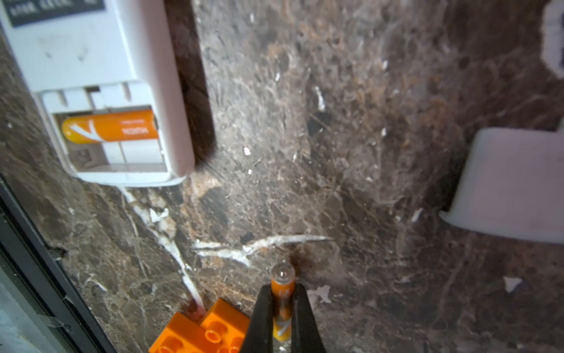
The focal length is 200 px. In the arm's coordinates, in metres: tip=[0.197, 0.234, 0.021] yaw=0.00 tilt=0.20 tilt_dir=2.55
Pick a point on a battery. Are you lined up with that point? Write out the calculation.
Battery: pixel (126, 125)
Spot straight below the gripper: (280, 278)
Offset right in the image: about -0.053 m
Offset up in the image: about 0.074 m
Image right, in the arm's axes = (cos(yaw), sin(yaw)) = (cos(0.00), sin(0.00)) = (1.000, 0.000)
Image up, in the arm's axes = (-sin(yaw), cos(yaw)) = (0.000, 1.000)
Move = offset right * image right + offset up * image up = -0.053 * (1.000, 0.000) + 0.074 * (0.000, 1.000) = (-0.053, 0.074) m
Target = tip + move = (0.197, 0.234) + (-0.053, 0.074) = (0.144, 0.308) m
Distance to move = sqrt((-0.053)^2 + 0.074^2) = 0.091 m
Lined up (within 0.02 m)? 0.091 >= 0.02, so no
